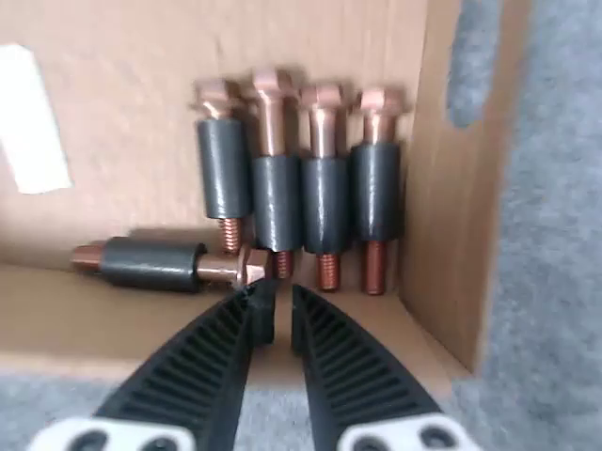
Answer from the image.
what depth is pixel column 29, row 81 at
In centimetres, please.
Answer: I'd estimate 17.3 centimetres.
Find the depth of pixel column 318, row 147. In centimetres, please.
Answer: The depth is 16.6 centimetres.
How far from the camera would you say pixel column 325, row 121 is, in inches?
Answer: Looks like 6.5 inches.
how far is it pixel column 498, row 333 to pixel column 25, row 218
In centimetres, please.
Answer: Around 19.8 centimetres, point to point.
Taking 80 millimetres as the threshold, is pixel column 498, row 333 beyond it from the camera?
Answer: Yes
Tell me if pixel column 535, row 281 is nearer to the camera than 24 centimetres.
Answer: Yes
